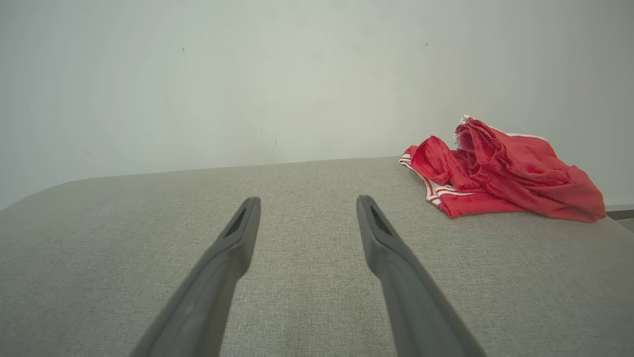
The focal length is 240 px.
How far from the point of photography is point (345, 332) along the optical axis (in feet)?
0.619

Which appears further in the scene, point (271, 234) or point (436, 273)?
point (271, 234)

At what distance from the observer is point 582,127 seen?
61.6 centimetres

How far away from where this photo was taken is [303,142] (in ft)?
2.180

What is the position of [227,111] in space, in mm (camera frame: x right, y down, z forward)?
(-228, -171, 634)

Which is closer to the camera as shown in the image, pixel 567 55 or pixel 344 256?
pixel 344 256

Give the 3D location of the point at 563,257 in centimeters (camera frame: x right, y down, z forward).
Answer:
(24.5, 7.9, 22.9)

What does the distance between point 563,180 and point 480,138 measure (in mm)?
101

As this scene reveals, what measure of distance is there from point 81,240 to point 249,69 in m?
0.465

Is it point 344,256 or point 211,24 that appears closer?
point 344,256

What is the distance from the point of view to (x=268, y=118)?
2.099 feet

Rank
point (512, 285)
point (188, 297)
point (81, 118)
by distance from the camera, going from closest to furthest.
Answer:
point (188, 297) → point (512, 285) → point (81, 118)

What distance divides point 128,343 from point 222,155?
0.546m

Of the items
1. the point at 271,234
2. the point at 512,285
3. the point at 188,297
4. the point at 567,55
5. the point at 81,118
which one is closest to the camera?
the point at 188,297

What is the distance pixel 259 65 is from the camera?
582 mm

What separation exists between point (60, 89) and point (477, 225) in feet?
3.208

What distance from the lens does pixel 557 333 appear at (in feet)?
0.556

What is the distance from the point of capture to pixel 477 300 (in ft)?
0.655

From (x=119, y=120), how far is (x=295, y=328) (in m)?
0.747

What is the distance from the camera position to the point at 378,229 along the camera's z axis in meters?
0.092

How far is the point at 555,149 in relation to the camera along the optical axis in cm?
64.5

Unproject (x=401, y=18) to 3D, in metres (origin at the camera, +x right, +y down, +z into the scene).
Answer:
(0.193, -0.350, 0.531)

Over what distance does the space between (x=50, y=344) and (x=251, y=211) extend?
0.262 m
